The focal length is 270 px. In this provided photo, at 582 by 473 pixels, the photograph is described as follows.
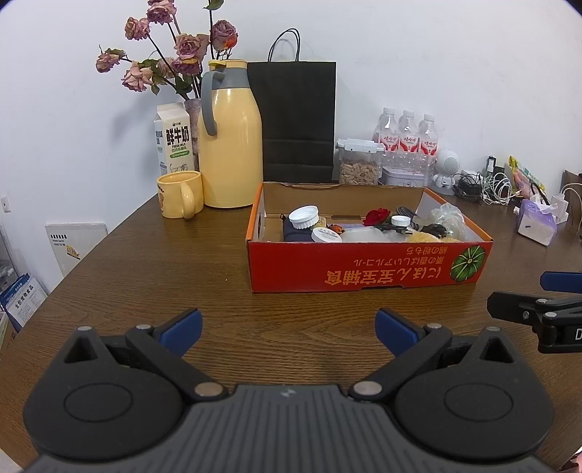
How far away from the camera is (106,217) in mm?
854

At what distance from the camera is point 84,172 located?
0.769 metres

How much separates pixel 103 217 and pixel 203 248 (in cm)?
72.9

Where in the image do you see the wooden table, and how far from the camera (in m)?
(145, 277), 0.342 m

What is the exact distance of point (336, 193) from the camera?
49.4 centimetres

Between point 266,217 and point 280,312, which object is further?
point 266,217

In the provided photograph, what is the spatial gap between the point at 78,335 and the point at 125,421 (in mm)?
50

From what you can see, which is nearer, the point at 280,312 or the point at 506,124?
the point at 280,312

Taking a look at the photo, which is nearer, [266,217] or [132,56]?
[266,217]

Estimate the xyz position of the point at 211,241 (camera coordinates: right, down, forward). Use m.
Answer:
(-0.128, -0.003, 0.432)

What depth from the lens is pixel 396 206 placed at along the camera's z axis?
50.8 cm

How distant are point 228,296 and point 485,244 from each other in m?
0.340

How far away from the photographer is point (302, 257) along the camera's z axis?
0.956ft

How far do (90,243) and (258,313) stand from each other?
990mm

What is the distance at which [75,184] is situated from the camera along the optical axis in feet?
2.591

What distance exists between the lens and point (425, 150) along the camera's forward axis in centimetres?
66.9

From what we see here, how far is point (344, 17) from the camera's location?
0.543 metres

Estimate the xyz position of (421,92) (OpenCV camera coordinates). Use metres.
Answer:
(0.383, -0.439, 0.635)
